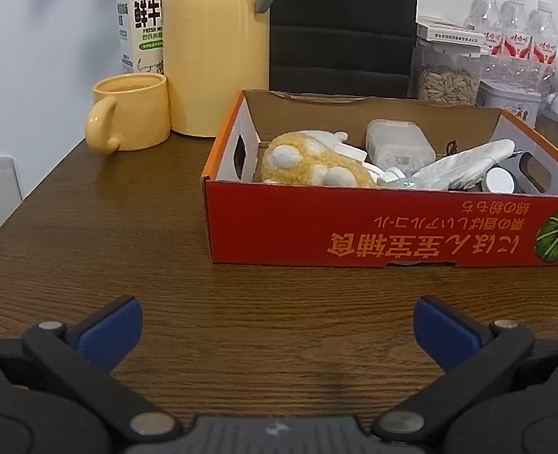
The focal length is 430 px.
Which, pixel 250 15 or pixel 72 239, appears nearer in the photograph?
pixel 72 239

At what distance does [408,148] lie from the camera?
1.353 ft

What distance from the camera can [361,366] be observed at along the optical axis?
242 millimetres

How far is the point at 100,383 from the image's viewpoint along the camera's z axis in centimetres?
7.1

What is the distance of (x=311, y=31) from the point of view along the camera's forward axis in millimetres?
588

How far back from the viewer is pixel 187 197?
403 millimetres

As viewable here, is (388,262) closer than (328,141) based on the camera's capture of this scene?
Yes

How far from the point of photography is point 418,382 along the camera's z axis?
230 millimetres

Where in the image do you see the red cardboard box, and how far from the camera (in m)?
(401, 230), 0.293 m

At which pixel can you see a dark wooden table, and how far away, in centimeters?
[144, 224], 36.1 centimeters

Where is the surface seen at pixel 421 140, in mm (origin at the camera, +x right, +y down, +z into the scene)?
(153, -92, 435)

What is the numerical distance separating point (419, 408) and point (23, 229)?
382 mm

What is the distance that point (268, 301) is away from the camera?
28.7 centimetres

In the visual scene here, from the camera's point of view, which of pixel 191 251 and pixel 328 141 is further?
pixel 328 141

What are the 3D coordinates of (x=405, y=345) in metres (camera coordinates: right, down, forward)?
(0.080, 0.076, 0.255)

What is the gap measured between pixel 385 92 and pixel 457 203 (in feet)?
1.305

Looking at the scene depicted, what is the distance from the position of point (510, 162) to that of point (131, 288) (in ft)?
1.361

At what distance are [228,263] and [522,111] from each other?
1.890ft

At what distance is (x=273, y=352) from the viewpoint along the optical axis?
0.821ft
